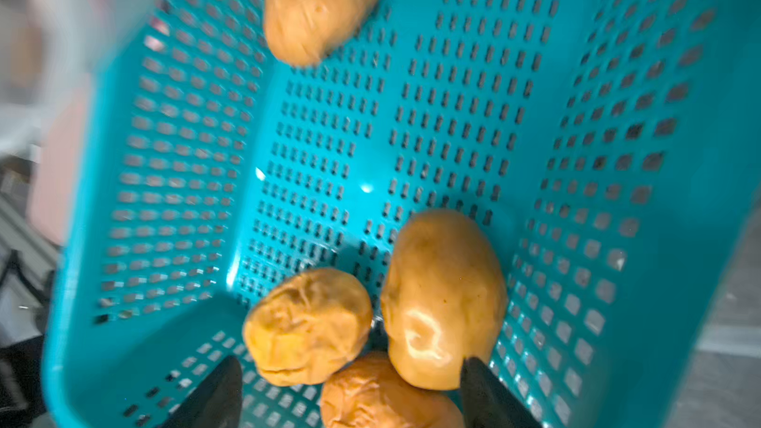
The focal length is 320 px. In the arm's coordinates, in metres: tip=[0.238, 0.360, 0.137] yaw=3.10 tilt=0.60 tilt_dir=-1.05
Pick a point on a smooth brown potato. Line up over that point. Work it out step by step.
Smooth brown potato: pixel (307, 325)
Spot straight below the gripper: (406, 300)
Gap right in the picture ≈ -0.055 m
Gap up in the picture ≈ -0.018 m
Picture right, in the arm's axes = (cos(yaw), sin(yaw)) = (cos(3.10), sin(3.10)) = (-0.999, 0.042)
Picture up, in the arm's axes = (-sin(yaw), cos(yaw)) = (-0.042, -0.999)
Move = gap right × picture right + gap up × picture up = -0.055 × (-0.999, 0.042) + (-0.018) × (-0.042, -0.999) = (0.056, 0.016) m
Target = tip + move = (0.238, 0.360) + (0.056, 0.016) = (0.294, 0.376) m
Distance to move = √(0.056² + 0.016²) = 0.058 m
Lined up to begin with (within 0.02 m)? 0.058 ≥ 0.02, so no
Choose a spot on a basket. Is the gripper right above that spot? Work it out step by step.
Basket: pixel (561, 82)
Spot straight below the gripper: (406, 300)
Gap right in the picture ≈ 0.081 m
Gap up in the picture ≈ 0.110 m
Picture right, in the arm's axes = (cos(yaw), sin(yaw)) = (cos(3.10), sin(3.10)) = (-0.999, 0.042)
Picture up, in the arm's axes = (-sin(yaw), cos(yaw)) = (-0.042, -0.999)
Move = gap right × picture right + gap up × picture up = 0.081 × (-0.999, 0.042) + 0.110 × (-0.042, -0.999) = (-0.086, -0.106) m
Target = tip + move = (0.238, 0.360) + (-0.086, -0.106) = (0.152, 0.254) m
Distance to move = √((-0.086)² + (-0.106)²) = 0.136 m
Lined up (within 0.02 m)? 0.136 ≥ 0.02, so no
